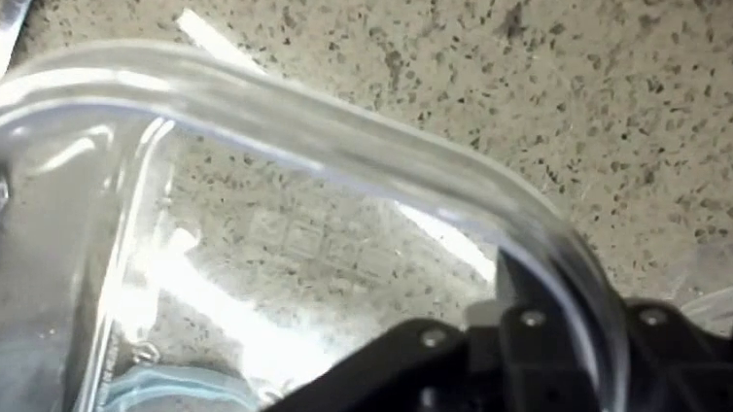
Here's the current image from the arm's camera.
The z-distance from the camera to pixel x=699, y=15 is 23.0 cm.
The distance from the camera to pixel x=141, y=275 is 33.9 cm.
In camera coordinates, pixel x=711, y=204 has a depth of 24.7 cm.
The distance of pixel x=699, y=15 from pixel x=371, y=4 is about 11.4 cm.
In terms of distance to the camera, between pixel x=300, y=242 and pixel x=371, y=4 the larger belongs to pixel x=300, y=242.
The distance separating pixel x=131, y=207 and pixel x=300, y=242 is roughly 7.9 cm.
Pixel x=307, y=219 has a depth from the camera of 30.3 cm.
